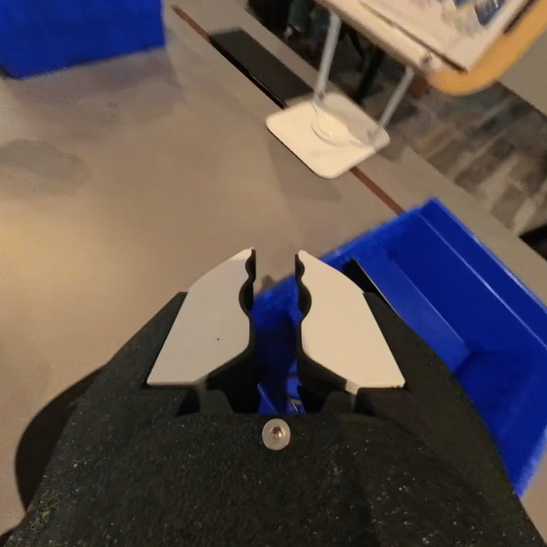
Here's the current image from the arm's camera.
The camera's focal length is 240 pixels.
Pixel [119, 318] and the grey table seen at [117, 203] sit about 155 millimetres from each other.
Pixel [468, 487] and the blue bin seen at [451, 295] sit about 332 millimetres from each other.
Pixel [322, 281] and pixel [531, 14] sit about 380 millimetres from each other.
